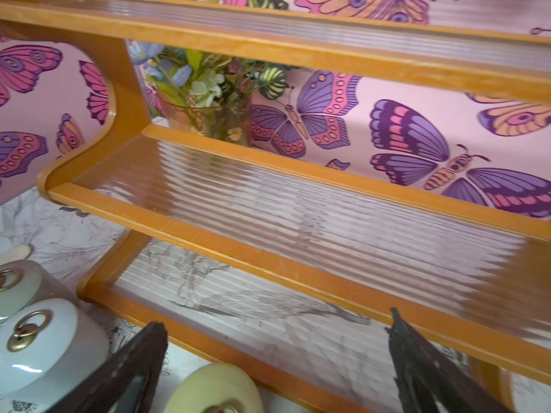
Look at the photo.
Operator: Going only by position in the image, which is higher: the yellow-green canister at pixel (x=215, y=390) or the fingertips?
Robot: In the image, the fingertips appear higher than the yellow-green canister at pixel (x=215, y=390).
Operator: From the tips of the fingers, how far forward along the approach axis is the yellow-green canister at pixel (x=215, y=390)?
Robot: 4.0 cm more.
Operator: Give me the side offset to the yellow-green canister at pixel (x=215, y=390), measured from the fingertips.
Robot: Maybe 4.9 cm left.
